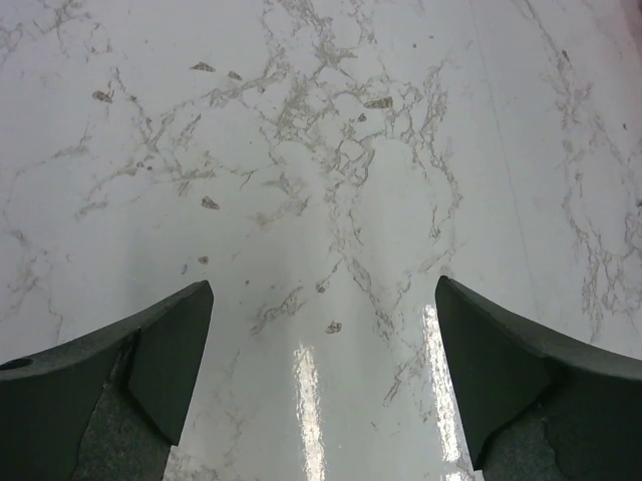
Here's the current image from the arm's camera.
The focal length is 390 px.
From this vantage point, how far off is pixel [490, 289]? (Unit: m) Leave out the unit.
0.286

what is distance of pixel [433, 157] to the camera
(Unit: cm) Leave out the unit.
29.8

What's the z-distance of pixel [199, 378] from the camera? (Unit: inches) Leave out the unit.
8.1

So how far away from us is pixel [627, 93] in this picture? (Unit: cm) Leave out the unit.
41.4

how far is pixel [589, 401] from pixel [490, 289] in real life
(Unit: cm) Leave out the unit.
23.6

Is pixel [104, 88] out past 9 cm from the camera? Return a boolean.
True

